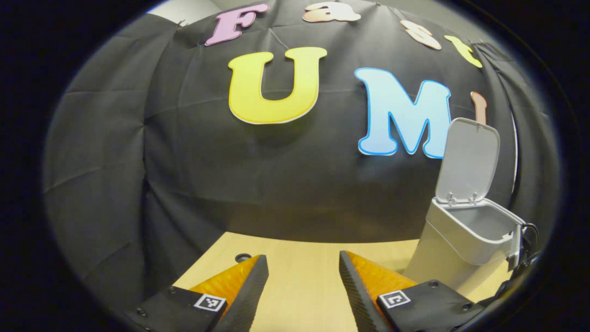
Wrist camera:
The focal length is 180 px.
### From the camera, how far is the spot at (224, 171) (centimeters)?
~55 centimeters

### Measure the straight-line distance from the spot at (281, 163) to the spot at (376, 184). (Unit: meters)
~0.30 meters

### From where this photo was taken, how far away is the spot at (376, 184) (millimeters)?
~480 millimeters

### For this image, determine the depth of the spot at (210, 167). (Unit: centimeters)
~55 centimeters

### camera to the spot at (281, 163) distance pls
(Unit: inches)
~20 inches

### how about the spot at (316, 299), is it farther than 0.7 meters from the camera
No

